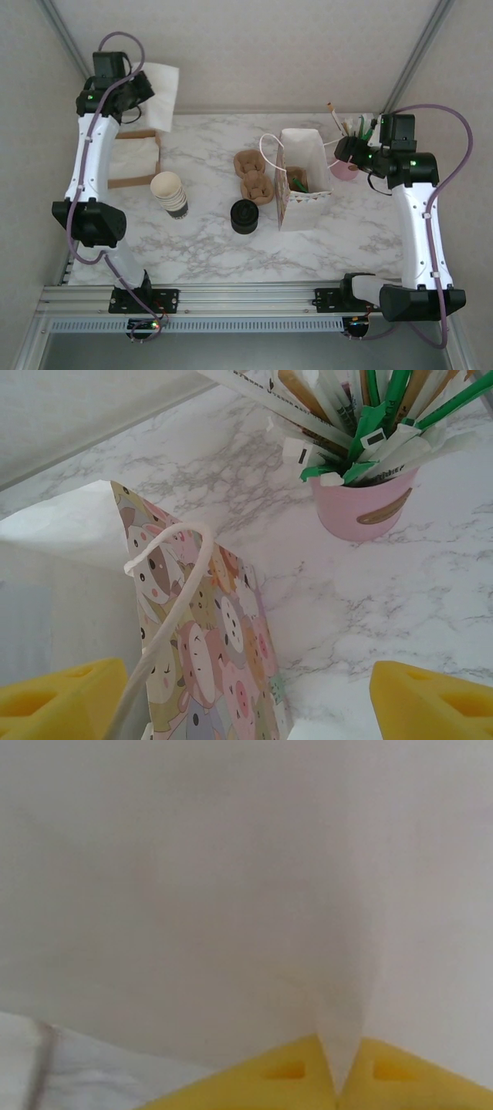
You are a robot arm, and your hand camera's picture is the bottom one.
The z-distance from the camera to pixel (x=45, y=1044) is 413 millimeters.
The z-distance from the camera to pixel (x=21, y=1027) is 403 millimeters.
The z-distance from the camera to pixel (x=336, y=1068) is 80 millimeters.
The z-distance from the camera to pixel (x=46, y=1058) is 420 millimeters.
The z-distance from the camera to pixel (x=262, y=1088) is 76 millimeters.
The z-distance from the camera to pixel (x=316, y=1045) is 87 millimeters.
